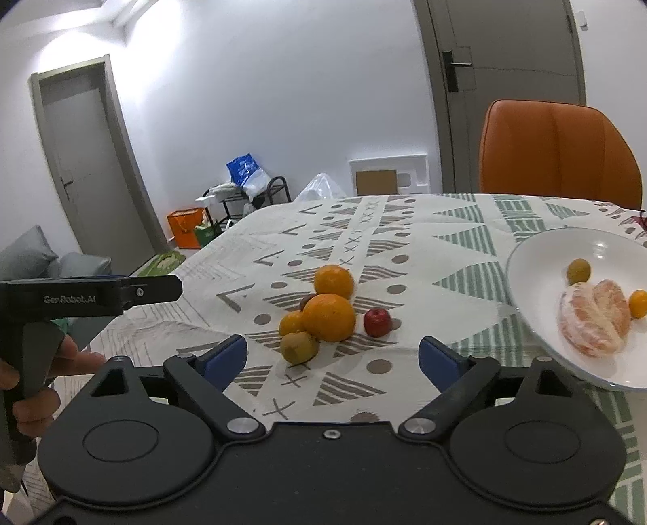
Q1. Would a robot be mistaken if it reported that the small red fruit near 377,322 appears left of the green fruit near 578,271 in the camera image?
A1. no

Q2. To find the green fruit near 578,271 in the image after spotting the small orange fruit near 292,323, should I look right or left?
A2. right

